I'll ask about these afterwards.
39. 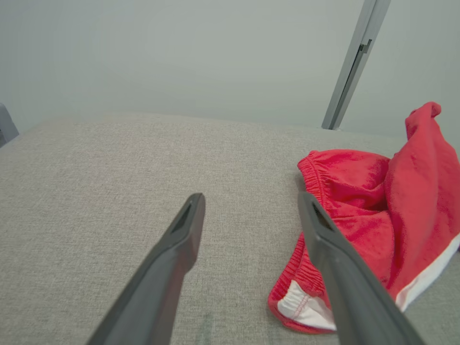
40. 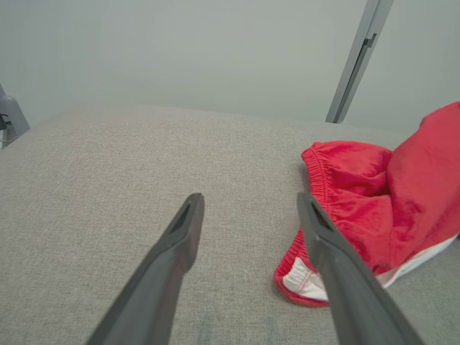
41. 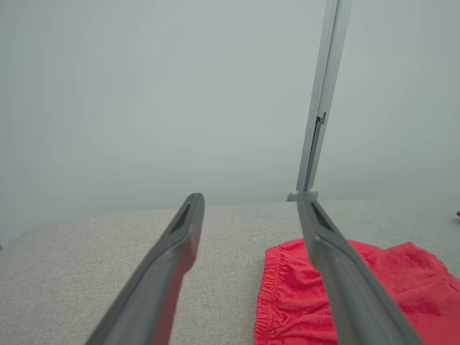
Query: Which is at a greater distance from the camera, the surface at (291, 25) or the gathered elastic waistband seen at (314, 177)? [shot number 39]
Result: the surface at (291, 25)
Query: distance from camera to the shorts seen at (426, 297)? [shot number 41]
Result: 8.5 in
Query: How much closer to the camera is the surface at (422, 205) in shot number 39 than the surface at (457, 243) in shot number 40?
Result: 1.7 in
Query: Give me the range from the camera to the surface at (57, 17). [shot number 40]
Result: 23.6 in
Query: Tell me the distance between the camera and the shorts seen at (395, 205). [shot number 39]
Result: 7.2 in
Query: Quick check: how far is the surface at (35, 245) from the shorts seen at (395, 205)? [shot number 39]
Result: 12.1 in
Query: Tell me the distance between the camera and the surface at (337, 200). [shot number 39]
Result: 8.9 in
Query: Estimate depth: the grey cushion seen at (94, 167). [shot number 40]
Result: 11.6 in
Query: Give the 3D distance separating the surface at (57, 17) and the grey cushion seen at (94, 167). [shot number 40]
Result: 21.2 in
